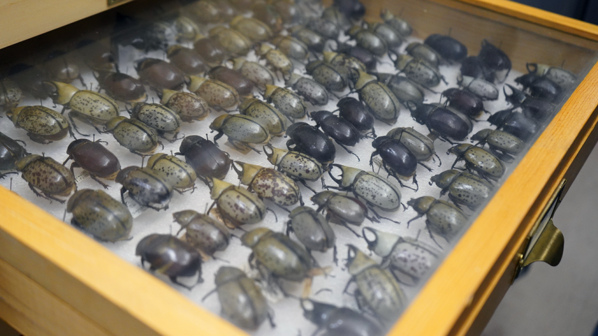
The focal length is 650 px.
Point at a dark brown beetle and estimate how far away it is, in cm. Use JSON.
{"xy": [170, 257], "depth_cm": 38.9}
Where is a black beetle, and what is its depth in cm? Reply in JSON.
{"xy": [310, 142], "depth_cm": 49.5}
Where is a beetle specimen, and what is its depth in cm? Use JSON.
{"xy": [376, 289], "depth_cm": 37.2}
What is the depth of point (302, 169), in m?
0.473
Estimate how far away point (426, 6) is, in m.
0.664
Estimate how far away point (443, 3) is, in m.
0.654
